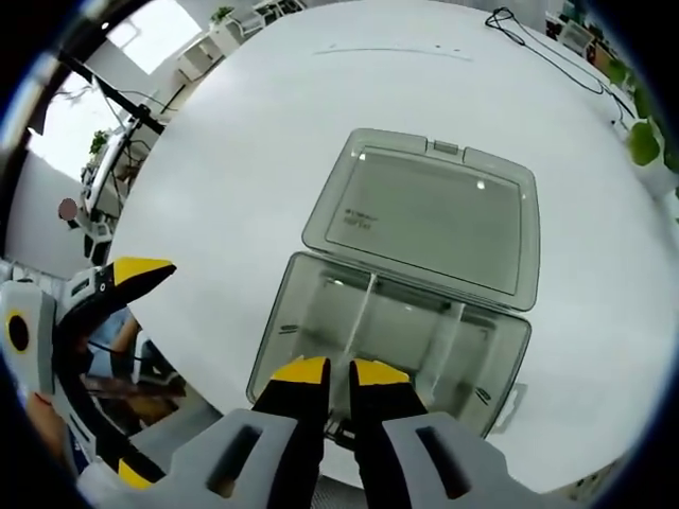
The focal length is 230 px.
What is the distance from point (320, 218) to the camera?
15.7 cm

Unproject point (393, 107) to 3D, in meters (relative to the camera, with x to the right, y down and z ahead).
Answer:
(0.060, -0.172, 0.207)

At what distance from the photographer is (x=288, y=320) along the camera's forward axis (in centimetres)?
15.4

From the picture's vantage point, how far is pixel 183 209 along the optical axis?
0.875 ft

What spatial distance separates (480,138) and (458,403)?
0.798ft

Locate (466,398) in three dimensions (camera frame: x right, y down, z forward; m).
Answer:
(0.096, 0.106, 0.127)

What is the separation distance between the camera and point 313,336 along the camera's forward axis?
172mm

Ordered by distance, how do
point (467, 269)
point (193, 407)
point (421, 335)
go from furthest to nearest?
1. point (193, 407)
2. point (421, 335)
3. point (467, 269)

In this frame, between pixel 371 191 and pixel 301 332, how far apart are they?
124 millimetres

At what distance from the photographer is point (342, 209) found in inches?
6.31

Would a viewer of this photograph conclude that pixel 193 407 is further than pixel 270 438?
Yes

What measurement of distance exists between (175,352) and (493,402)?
332 mm

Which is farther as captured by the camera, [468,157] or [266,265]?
[266,265]

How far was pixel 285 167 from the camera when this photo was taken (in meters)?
0.224

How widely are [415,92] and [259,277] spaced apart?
0.275m

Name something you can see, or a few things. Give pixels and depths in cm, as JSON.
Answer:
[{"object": "box", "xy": [277, 340], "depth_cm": 14.6}]

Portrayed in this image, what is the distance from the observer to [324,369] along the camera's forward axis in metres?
0.094

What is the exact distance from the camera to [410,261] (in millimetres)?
140
